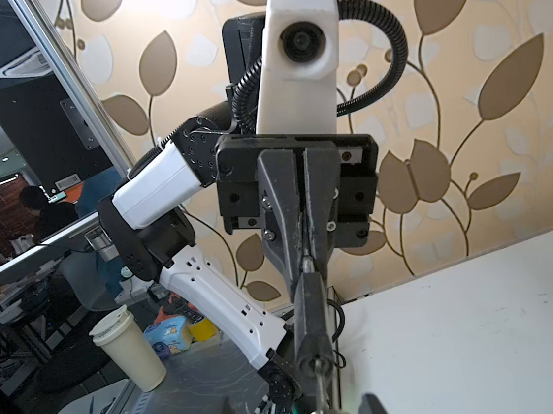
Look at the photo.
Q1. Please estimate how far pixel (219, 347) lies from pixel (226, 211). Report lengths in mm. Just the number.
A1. 686

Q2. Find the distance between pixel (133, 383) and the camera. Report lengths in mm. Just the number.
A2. 864

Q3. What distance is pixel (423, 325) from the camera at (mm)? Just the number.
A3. 574

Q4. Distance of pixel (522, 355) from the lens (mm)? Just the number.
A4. 442

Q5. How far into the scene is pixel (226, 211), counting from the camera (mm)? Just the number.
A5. 221

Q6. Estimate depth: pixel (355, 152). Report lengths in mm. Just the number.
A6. 210

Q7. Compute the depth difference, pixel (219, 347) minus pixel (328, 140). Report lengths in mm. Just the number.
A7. 608

